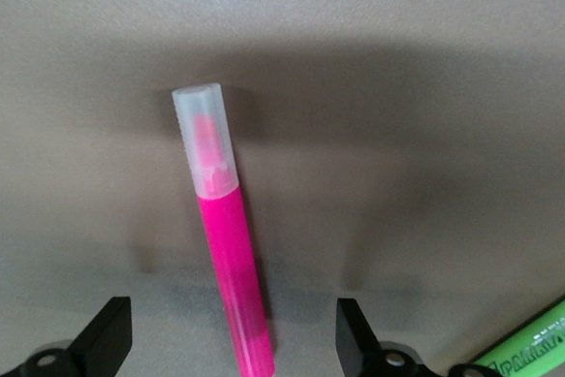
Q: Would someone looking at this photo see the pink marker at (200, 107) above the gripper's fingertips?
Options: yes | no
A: yes
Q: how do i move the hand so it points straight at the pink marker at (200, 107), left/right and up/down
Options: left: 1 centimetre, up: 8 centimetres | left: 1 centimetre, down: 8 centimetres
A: left: 1 centimetre, up: 8 centimetres
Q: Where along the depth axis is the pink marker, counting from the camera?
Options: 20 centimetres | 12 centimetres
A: 12 centimetres
